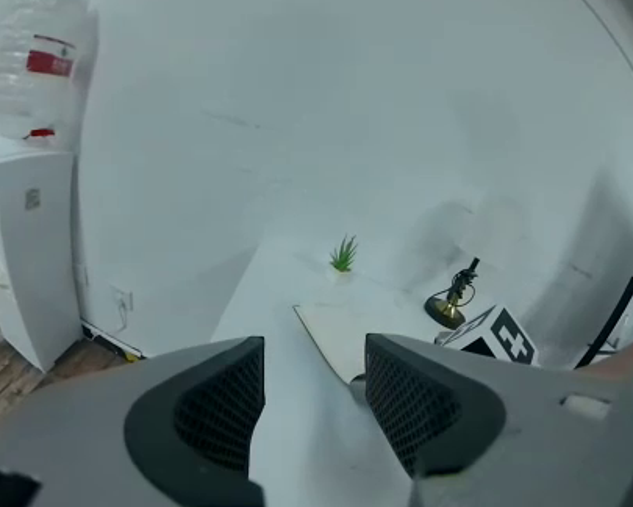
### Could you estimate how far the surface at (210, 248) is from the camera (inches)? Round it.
Roughly 27 inches from the viewpoint.

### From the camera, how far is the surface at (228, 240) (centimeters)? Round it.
67 centimeters from the camera.

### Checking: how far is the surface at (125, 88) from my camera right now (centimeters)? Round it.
Around 47 centimeters.

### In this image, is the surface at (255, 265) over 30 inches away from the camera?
No

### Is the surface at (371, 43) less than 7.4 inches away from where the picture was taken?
No

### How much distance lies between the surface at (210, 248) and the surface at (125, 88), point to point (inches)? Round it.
About 22 inches apart.

